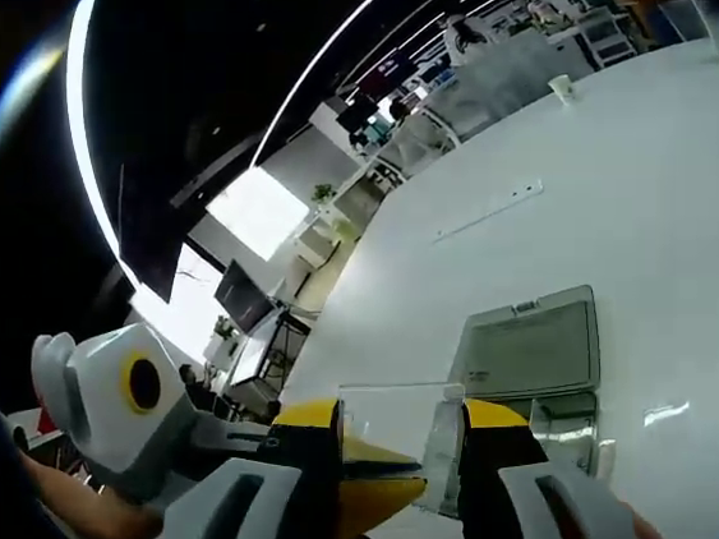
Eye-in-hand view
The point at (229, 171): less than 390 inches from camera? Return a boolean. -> true
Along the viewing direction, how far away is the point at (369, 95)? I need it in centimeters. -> 248.8 centimeters
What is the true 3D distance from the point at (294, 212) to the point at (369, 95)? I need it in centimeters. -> 282.8 centimeters
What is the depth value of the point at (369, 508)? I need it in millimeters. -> 78 millimeters
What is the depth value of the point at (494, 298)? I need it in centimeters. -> 33.9 centimeters
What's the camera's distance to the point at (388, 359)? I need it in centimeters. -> 44.3 centimeters
